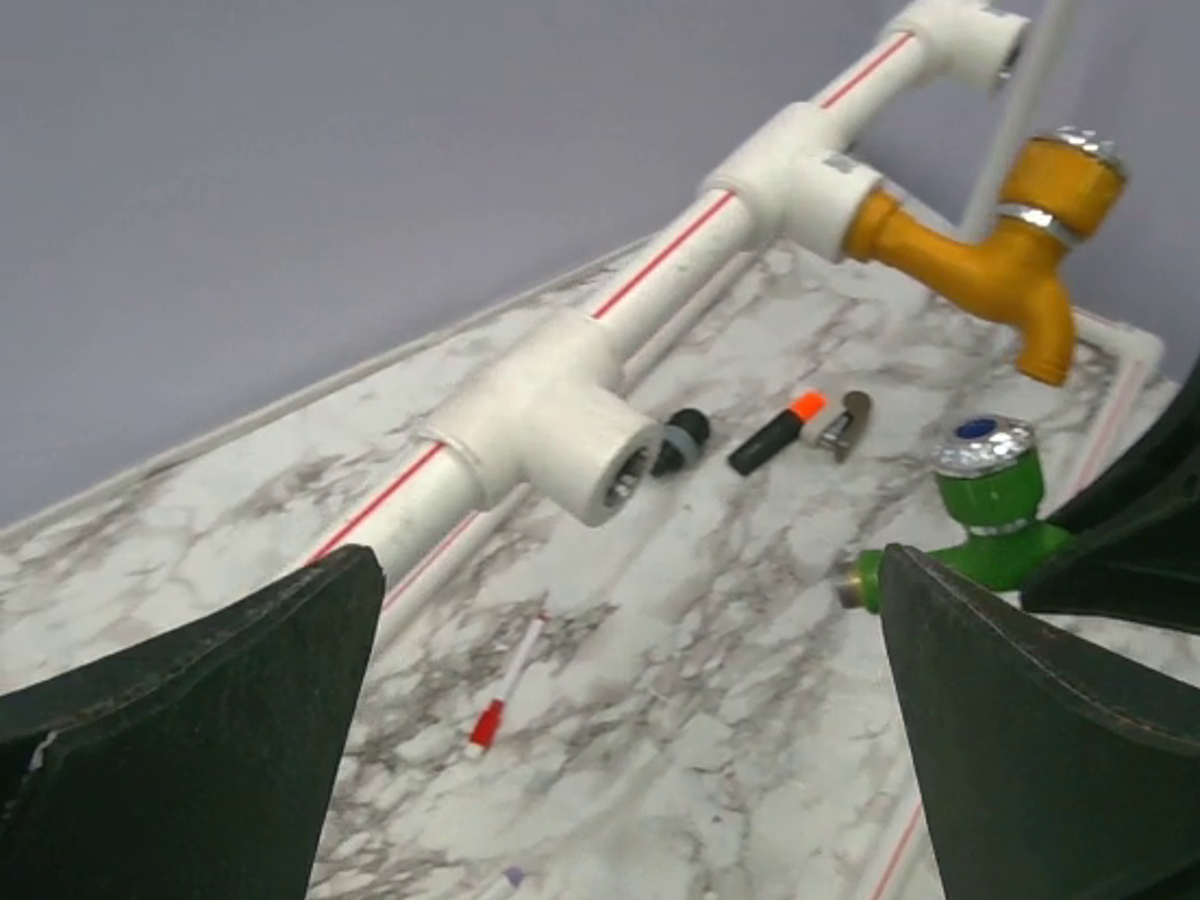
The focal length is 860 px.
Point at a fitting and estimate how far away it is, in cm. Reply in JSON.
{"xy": [542, 422], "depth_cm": 25.3}
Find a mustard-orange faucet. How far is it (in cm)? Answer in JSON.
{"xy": [1064, 183], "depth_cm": 29.5}
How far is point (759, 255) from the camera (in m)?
0.89
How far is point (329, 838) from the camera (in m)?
0.55
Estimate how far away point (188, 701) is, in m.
0.09
